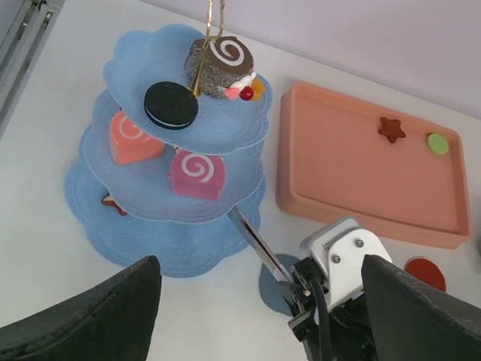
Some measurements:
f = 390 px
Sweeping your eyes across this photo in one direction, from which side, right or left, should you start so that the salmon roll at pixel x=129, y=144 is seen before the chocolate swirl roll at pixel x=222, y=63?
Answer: left
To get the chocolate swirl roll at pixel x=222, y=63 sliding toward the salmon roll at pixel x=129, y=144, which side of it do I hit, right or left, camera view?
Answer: right
